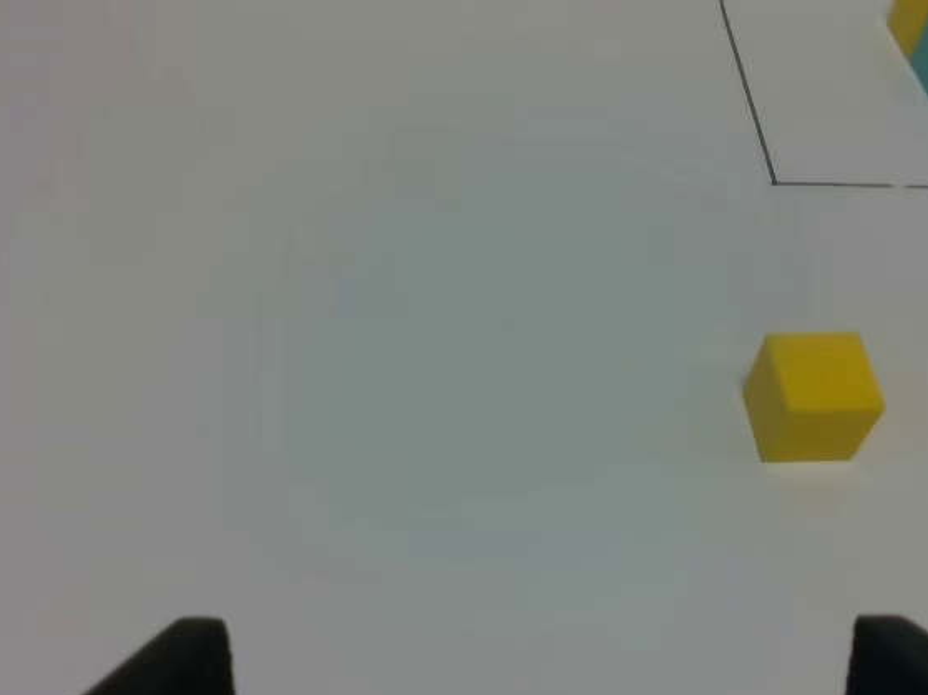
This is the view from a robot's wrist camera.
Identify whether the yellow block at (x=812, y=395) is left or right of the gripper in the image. From what I can see, right.
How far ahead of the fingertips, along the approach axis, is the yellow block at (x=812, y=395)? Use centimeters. 22.6 cm.
